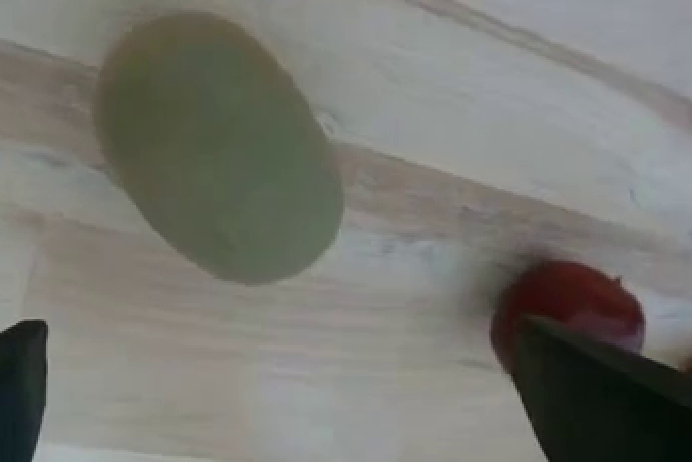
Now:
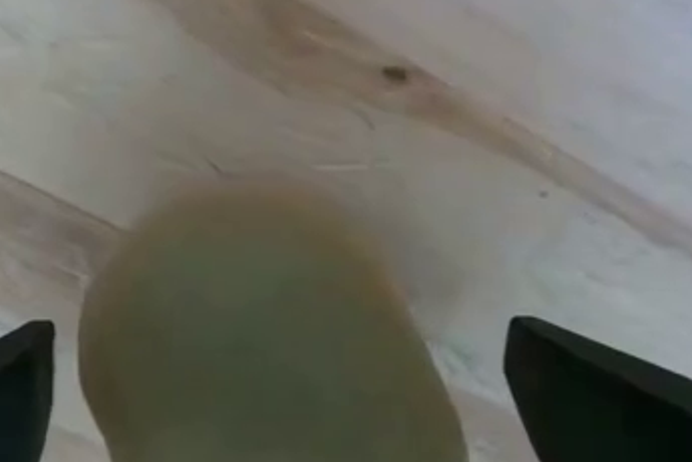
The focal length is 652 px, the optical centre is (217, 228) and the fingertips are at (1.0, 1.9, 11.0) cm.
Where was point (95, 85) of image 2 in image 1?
out of view
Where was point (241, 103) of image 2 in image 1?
out of view
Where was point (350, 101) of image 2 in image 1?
out of view
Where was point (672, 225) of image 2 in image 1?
[443, 2]
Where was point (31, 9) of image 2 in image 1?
out of view
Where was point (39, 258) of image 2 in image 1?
[45, 100]
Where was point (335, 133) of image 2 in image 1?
out of view
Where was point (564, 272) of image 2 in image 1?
[381, 45]
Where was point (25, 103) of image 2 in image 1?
out of view
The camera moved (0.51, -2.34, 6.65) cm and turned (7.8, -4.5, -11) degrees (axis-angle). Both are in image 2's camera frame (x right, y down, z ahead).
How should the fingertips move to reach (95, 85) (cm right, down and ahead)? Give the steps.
In image 1: out of view, so can't triangulate
Depth by eye ~ 10.8 cm
Right of the camera = (x - centre x) * depth / focal length = (95 - 217) * 10.8 / 652 = -2.0 cm
Down from the camera = (y - centre y) * depth / focal length = (85 - 228) * 10.8 / 652 = -2.4 cm
Offset = (right, down, depth) - fingertips = (-2.0, -2.4, 10.8) - (1.0, 1.9, 11.0) = (-3.0, -4.3, -0.2) cm
Is that point where the fingertips would close? no
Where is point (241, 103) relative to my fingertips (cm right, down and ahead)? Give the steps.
In image 1: out of view, so can't triangulate
Depth by eye ~ 10.8 cm
Right of the camera = (x - centre x) * depth / focal length = (241 - 217) * 10.8 / 652 = 0.4 cm
Down from the camera = (y - centre y) * depth / focal length = (103 - 228) * 10.8 / 652 = -2.1 cm
Offset = (right, down, depth) - fingertips = (0.4, -2.1, 10.8) - (1.0, 1.9, 11.0) = (-0.6, -4.0, -0.2) cm
Is that point where the fingertips would close? no
